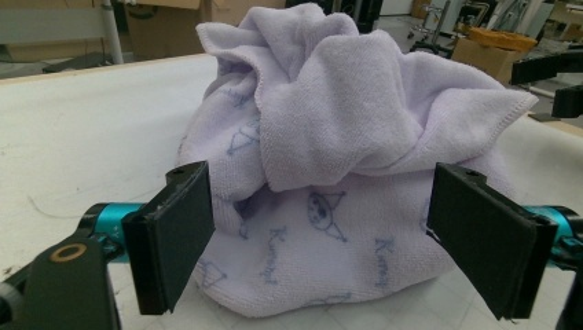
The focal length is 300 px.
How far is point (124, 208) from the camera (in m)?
0.080
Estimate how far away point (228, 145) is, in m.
0.123
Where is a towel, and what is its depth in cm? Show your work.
Position in the image: (330, 118)
Endpoints: (297, 307), (375, 32)
Size in the image = sqrt((375 - 297)^2 + (307 - 32)^2) = 286 px
True size: about 13.2 cm
Distance = focal length * true size / size in the image = 300 * 13.2 / 286 = 13.8 cm
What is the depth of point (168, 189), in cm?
8.0
